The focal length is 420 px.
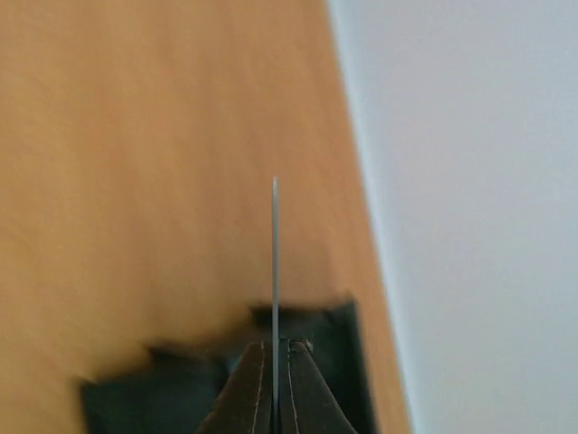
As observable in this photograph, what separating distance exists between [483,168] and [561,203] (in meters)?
0.072

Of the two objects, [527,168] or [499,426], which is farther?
[499,426]

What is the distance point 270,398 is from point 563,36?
402 mm

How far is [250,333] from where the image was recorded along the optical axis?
0.979 ft

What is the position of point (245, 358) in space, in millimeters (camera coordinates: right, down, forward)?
(-9, 28, 81)

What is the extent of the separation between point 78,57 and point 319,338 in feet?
0.811

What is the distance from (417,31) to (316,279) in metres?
0.272

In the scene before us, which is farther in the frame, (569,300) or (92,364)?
(569,300)

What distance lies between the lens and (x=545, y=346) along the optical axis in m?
0.393

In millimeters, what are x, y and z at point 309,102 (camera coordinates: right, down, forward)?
(21, -115, 421)

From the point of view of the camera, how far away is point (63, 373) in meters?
0.227

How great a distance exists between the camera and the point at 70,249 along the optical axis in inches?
9.37

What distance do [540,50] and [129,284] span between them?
381 millimetres

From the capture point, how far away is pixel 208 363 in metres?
0.207

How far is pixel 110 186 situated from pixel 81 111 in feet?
0.162

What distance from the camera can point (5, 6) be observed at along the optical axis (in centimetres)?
22.9

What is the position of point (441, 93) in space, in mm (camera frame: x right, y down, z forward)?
(153, -124, 421)

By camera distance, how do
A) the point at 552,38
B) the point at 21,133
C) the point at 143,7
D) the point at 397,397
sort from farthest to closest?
1. the point at 397,397
2. the point at 552,38
3. the point at 143,7
4. the point at 21,133

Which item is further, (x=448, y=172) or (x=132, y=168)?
(x=448, y=172)

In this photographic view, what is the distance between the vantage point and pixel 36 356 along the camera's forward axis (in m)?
0.219

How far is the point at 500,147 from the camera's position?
15.44 inches

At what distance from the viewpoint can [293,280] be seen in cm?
37.1

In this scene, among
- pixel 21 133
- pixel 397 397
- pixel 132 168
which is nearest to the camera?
pixel 21 133
